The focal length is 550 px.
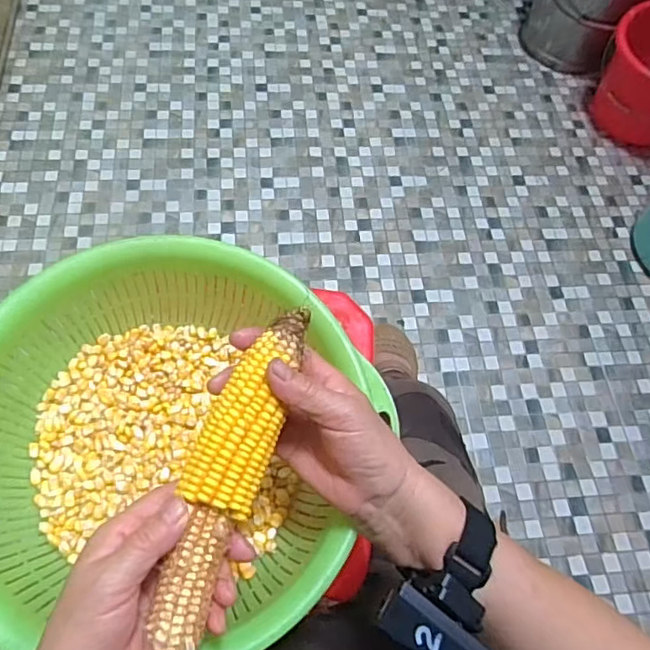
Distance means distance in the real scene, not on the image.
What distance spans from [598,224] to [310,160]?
0.675 meters

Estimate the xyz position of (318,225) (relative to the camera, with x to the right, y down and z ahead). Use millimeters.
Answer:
(-16, -218, 1183)

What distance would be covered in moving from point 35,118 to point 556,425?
1.296 metres

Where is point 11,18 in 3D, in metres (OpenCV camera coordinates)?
(-0.788, -0.769, 1.272)

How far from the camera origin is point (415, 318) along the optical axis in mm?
1123

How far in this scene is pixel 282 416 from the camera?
1.172 ft

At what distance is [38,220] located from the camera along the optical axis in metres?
1.102

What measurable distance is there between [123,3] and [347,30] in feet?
2.004

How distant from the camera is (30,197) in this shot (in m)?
1.117

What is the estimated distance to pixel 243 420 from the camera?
0.343 m

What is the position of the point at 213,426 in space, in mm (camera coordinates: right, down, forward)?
(-71, 63, 345)

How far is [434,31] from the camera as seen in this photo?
1485mm

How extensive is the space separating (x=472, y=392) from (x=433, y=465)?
0.555m

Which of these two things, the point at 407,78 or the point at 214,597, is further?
the point at 407,78

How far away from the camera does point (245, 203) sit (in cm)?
118.4

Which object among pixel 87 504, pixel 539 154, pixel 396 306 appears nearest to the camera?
pixel 87 504

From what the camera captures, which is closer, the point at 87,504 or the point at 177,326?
the point at 87,504

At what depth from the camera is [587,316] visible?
1.180 meters

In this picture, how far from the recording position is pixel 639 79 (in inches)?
48.75

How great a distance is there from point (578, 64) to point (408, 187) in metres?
0.645

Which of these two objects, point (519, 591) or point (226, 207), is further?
point (226, 207)

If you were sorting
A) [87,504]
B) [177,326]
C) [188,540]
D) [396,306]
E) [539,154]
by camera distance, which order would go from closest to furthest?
[188,540], [87,504], [177,326], [396,306], [539,154]

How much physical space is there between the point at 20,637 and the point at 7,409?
16.8 cm
